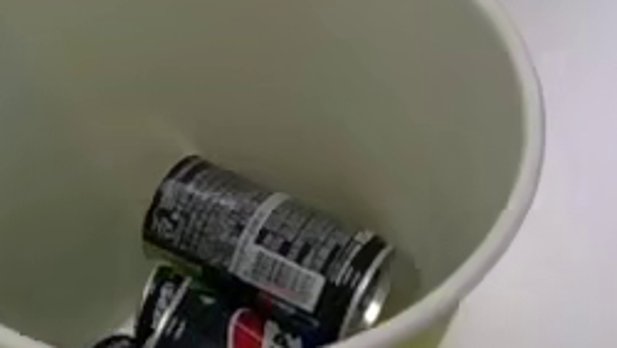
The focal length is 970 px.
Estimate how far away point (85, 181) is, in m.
0.431
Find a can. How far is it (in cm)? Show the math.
Pixel: (280, 248)
Edge pixels: (157, 190), (384, 303)
Size in the image = √((384 − 157)² + (303 − 190)²) = 254 px
True size ≈ 10.9 cm
Distance from the camera = focal length × true size ÷ size in the image = 970 × 10.9 ÷ 254 = 41.6 cm
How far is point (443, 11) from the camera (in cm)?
33.5
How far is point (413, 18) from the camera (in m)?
0.351
